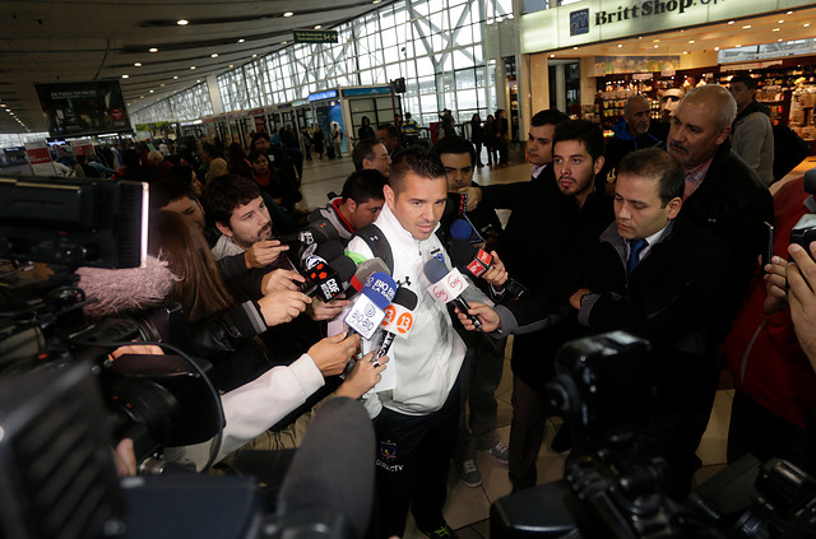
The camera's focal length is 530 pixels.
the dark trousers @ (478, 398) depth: 241 cm
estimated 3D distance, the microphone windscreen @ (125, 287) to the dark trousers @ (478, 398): 162 cm
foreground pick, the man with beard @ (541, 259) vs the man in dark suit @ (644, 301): The man in dark suit
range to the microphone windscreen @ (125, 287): 124 cm
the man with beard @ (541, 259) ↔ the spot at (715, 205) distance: 72 cm
